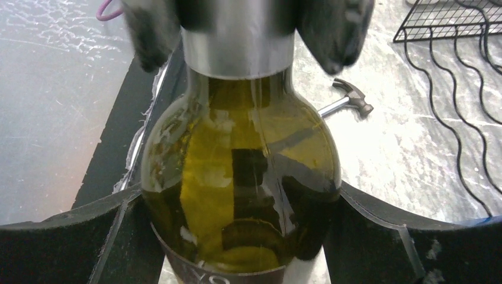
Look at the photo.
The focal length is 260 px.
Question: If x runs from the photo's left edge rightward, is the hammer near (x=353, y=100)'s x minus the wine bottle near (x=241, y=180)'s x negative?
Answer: No

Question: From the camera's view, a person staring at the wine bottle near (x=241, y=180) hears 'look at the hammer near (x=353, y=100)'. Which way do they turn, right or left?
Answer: Right

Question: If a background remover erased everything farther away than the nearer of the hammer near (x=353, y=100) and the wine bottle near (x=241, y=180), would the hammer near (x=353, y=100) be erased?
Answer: Yes

